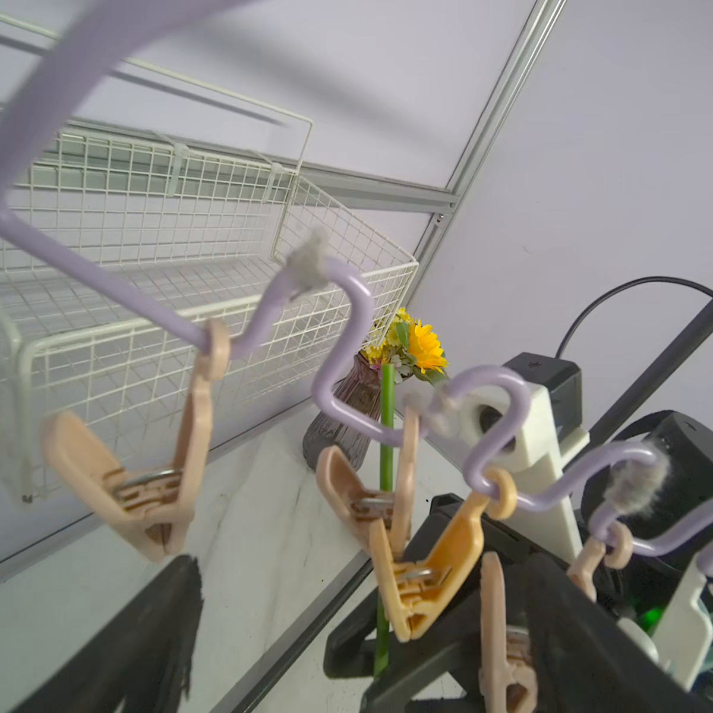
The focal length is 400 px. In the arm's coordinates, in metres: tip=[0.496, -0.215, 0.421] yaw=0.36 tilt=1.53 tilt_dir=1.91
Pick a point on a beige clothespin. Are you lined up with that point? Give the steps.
Beige clothespin: at (508, 679)
Going straight down, the gripper lands: below the picture
Gap right in the picture ≈ 0.072 m
Gap up in the picture ≈ 0.010 m
Picture right, in the arm's axes = (cos(yaw), sin(yaw)) = (cos(0.36), sin(0.36)) = (0.936, 0.352)
Picture up, in the arm's axes = (-sin(yaw), cos(yaw)) = (-0.352, 0.936)
Move = gap right · picture right + gap up · picture up = 0.072 · (0.936, 0.352) + 0.010 · (-0.352, 0.936) = (0.064, 0.035) m
Goal = tip + move = (0.496, -0.215) + (0.064, 0.035) = (0.560, -0.180) m
Length of the move = √(0.064² + 0.035²) = 0.073 m
Lined up (within 0.02 m)? 0.073 ≥ 0.02, so no
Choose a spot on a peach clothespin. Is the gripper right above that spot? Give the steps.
Peach clothespin: at (417, 585)
Going straight down, the gripper lands: below the picture
Gap right in the picture ≈ 0.029 m
Gap up in the picture ≈ 0.019 m
Picture right, in the arm's axes = (cos(yaw), sin(yaw)) = (cos(0.36), sin(0.36)) = (0.936, 0.352)
Picture up, in the arm's axes = (-sin(yaw), cos(yaw)) = (-0.352, 0.936)
Move = gap right · picture right + gap up · picture up = 0.029 · (0.936, 0.352) + 0.019 · (-0.352, 0.936) = (0.020, 0.028) m
Goal = tip + move = (0.496, -0.215) + (0.020, 0.028) = (0.516, -0.187) m
Length of the move = √(0.020² + 0.028²) = 0.034 m
Lined up (within 0.02 m)? 0.034 ≥ 0.02, so no
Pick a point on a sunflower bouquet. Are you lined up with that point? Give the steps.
Sunflower bouquet: at (409, 350)
Going straight down, the gripper lands: below the picture
Gap right in the picture ≈ 0.110 m
Gap up in the picture ≈ 0.380 m
Picture right, in the arm's axes = (cos(yaw), sin(yaw)) = (cos(0.36), sin(0.36)) = (0.936, 0.352)
Picture up, in the arm's axes = (-sin(yaw), cos(yaw)) = (-0.352, 0.936)
Move = gap right · picture right + gap up · picture up = 0.110 · (0.936, 0.352) + 0.380 · (-0.352, 0.936) = (-0.031, 0.394) m
Goal = tip + move = (0.496, -0.215) + (-0.031, 0.394) = (0.465, 0.179) m
Length of the move = √((-0.031)² + 0.394²) = 0.395 m
Lined up (within 0.02 m)? 0.395 ≥ 0.02, so no
